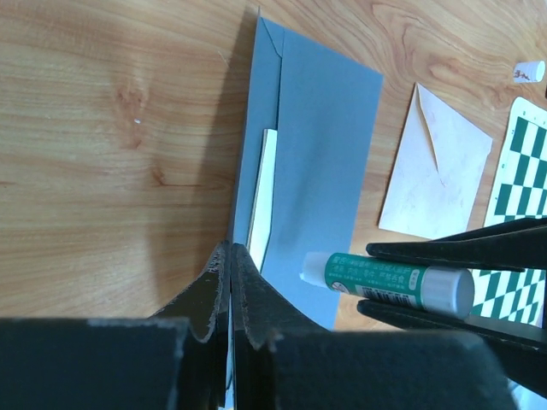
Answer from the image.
<question>How far do the fingertips need to slide left or right to match up with the green-and-white glue stick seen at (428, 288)?
(A) left 0.076 m
(B) right 0.076 m</question>
<answer>(B)</answer>
<question>What distance is the green-and-white glue stick from the camera at?
(A) 0.091 m
(B) 0.058 m
(C) 0.141 m
(D) 0.037 m</question>
<answer>(C)</answer>
